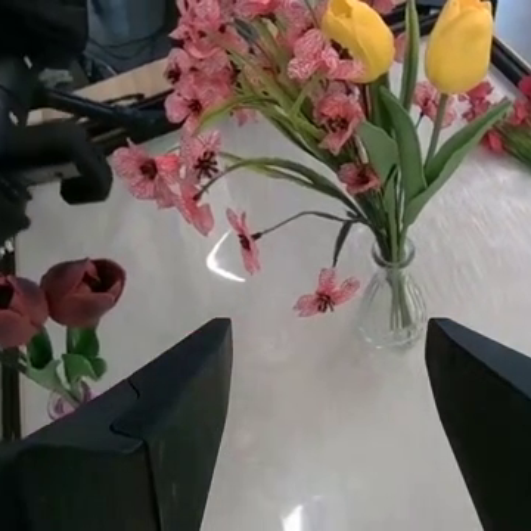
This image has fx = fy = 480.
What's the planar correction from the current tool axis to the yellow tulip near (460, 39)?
Right 7.1 cm, then up 7.6 cm.

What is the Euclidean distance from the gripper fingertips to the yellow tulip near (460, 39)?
Around 19.5 cm.

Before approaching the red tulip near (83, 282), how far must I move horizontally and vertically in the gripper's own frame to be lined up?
Left 11.3 cm, then down 3.4 cm.

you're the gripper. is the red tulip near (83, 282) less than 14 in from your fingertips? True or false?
True.

